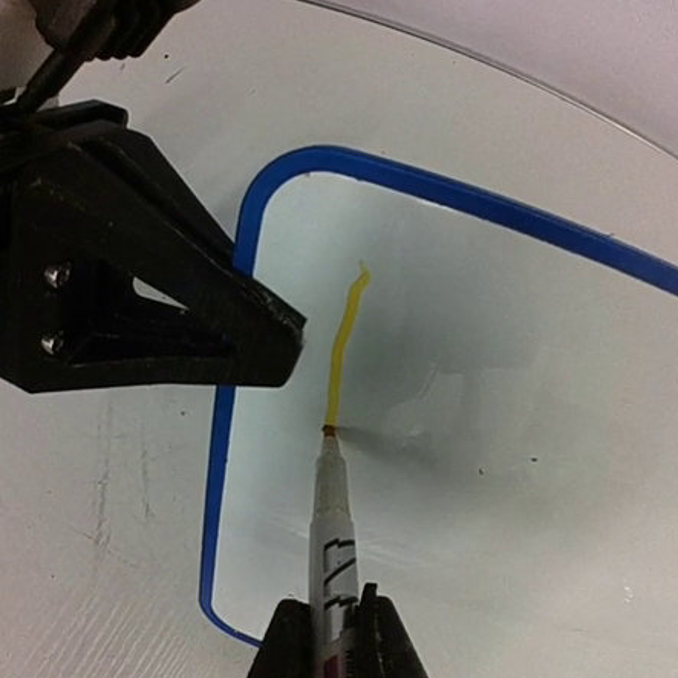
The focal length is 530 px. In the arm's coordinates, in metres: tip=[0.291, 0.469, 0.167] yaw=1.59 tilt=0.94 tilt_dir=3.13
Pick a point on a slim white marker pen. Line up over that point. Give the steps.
Slim white marker pen: pixel (331, 524)
Spot straight below the gripper: (325, 613)
Error right in the image: about -0.002 m
Error up in the image: about 0.021 m
Image right, in the arm's axes = (cos(yaw), sin(yaw)) = (cos(1.59), sin(1.59)) = (-0.019, 1.000)
Image up, in the arm's axes = (-sin(yaw), cos(yaw)) = (-1.000, -0.019)
Move = error right * image right + error up * image up = -0.002 * (-0.019, 1.000) + 0.021 * (-1.000, -0.019) = (-0.021, -0.002) m
New position = tip + move = (0.291, 0.469) + (-0.021, -0.002) = (0.270, 0.467) m
Length of the move = sqrt((-0.021)^2 + (-0.002)^2) = 0.021 m
Lined up before the move (within 0.02 m)? 0.021 >= 0.02, so no
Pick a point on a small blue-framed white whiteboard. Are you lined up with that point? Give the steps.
Small blue-framed white whiteboard: pixel (542, 418)
Spot straight below the gripper: (325, 613)
Error right in the image: about 0.052 m
Error up in the image: about 0.046 m
Image right, in the arm's axes = (cos(yaw), sin(yaw)) = (cos(1.59), sin(1.59)) = (-0.019, 1.000)
Image up, in the arm's axes = (-sin(yaw), cos(yaw)) = (-1.000, -0.019)
Move = error right * image right + error up * image up = 0.052 * (-0.019, 1.000) + 0.046 * (-1.000, -0.019) = (-0.047, 0.051) m
New position = tip + move = (0.291, 0.469) + (-0.047, 0.051) = (0.244, 0.520) m
Length of the move = sqrt((-0.047)^2 + 0.051^2) = 0.069 m
Lined up (within 0.02 m)? 0.069 >= 0.02, so no
